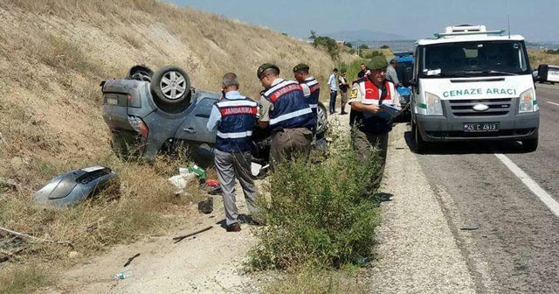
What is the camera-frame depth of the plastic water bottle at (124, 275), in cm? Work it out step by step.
Edges: (114, 277), (133, 272)
Actual size parallel to the image plane ≈ 18.3 cm
Apparent size = √((133 − 114)² + (277 − 272)²) = 20 px
Focal length ≈ 610 px
Distance = focal length × actual size / apparent size = 610 × 18.3 / 20 = 558.1 cm
